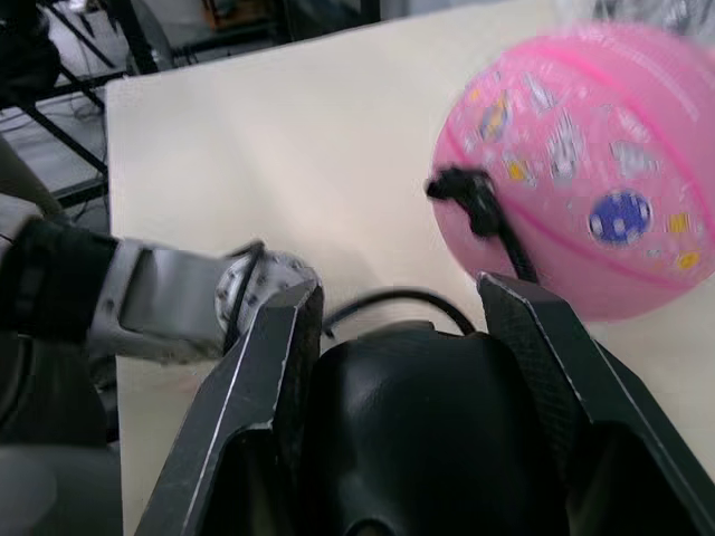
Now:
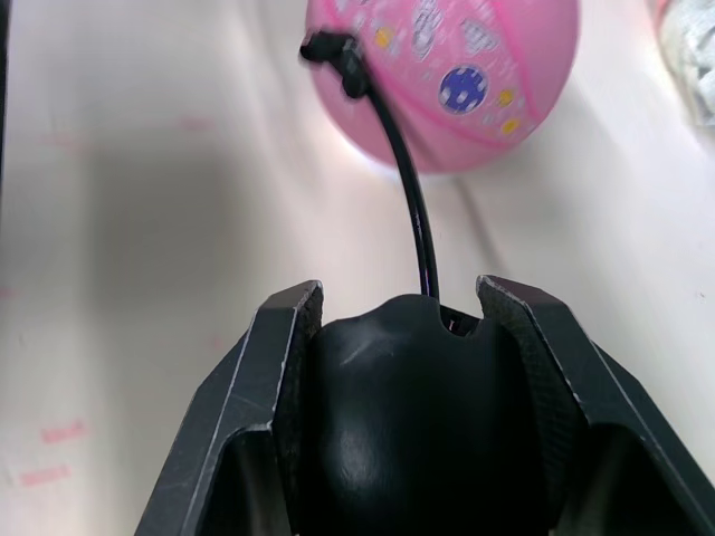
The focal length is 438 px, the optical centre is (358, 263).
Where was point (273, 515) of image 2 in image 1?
on the gripper
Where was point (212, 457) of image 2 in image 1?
on the gripper
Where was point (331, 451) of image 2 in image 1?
on the gripper
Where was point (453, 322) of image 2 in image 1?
on the gripper
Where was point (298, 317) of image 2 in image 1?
on the gripper
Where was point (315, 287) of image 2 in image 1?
on the gripper
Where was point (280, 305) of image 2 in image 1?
on the gripper
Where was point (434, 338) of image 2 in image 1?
on the gripper
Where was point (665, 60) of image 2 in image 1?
out of view
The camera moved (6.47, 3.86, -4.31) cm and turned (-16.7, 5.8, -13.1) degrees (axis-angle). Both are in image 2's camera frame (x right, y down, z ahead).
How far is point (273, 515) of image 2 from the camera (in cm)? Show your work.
Same point in image 1: it moves with the camera, so can't triangulate
Depth by eye ≈ 6.3 cm
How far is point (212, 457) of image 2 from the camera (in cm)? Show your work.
Same point in image 1: it moves with the camera, so can't triangulate
Depth by eye ≈ 5.5 cm
